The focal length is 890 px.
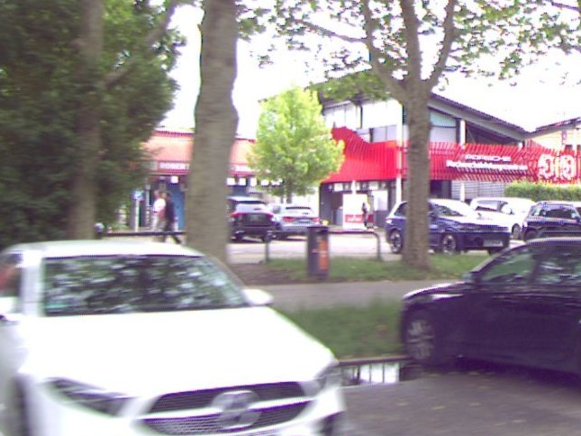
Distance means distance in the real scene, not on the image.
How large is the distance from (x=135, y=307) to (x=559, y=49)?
81.1ft

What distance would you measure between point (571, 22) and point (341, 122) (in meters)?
22.4

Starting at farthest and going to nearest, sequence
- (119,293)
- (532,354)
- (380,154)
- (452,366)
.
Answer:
(380,154)
(452,366)
(532,354)
(119,293)

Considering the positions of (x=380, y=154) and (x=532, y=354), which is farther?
(x=380, y=154)

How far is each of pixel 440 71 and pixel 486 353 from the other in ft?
51.4

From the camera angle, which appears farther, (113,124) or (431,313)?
(113,124)

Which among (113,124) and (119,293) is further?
(113,124)

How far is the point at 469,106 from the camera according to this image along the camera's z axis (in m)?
48.3

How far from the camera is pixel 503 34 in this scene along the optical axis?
92.5 ft

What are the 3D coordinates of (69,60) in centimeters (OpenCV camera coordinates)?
(-468, -327, 1989)

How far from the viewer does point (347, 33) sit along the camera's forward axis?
73.6ft

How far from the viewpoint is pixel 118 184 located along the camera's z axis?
16.8 m

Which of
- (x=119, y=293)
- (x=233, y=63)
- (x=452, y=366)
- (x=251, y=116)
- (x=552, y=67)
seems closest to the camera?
(x=119, y=293)

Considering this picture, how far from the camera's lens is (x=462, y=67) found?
24.2m

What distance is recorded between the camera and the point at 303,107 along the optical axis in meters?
40.7

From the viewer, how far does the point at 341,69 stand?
26.8 metres

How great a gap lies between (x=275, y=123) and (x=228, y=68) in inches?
1171

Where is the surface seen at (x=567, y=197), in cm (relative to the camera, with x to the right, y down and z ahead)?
(1513, -106, 4704)

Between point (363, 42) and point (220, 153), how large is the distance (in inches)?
487

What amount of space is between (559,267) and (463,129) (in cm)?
4306

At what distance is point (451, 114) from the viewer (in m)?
47.7

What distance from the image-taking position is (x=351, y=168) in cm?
4996

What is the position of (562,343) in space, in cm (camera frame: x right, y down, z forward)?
(254, 112, 803)
